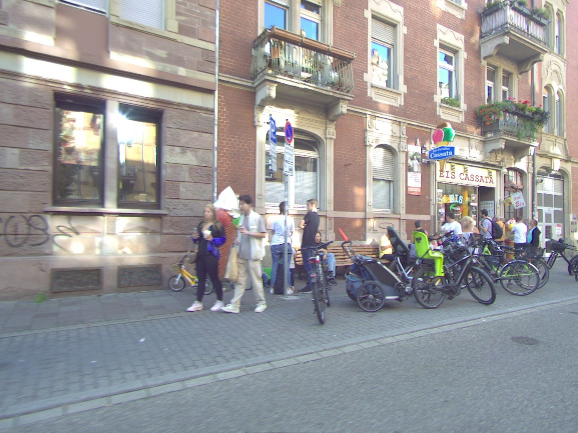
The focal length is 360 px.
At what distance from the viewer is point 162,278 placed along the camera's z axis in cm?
700

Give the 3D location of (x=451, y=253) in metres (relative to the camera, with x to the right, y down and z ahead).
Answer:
(3.08, 0.68, 6.85)

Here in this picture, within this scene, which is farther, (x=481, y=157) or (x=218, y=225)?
(x=481, y=157)

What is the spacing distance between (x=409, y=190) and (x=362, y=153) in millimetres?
2183

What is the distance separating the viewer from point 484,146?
43.7 ft

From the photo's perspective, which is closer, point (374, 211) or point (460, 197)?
point (374, 211)

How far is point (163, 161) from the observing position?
23.3ft

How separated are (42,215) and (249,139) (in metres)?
4.38

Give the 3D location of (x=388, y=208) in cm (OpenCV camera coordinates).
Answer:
(309, -23, 1109)

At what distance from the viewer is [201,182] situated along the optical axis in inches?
297

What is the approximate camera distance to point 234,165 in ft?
26.5

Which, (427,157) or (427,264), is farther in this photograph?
(427,157)

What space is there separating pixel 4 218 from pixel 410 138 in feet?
34.4

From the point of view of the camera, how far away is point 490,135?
13031 millimetres

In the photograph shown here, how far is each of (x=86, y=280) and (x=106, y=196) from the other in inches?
59.4

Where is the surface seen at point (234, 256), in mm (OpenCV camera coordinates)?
(-864, 602, 5600)

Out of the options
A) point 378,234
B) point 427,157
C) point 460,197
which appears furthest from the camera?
point 460,197

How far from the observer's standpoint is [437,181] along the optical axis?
1295 cm

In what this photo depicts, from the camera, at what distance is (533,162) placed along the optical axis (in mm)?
15442

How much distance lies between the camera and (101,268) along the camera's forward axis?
6.43 metres

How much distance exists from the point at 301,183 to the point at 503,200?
9.18 metres

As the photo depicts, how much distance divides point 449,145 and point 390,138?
172cm

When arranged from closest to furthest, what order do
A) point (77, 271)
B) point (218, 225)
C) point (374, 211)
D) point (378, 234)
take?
point (218, 225)
point (77, 271)
point (378, 234)
point (374, 211)
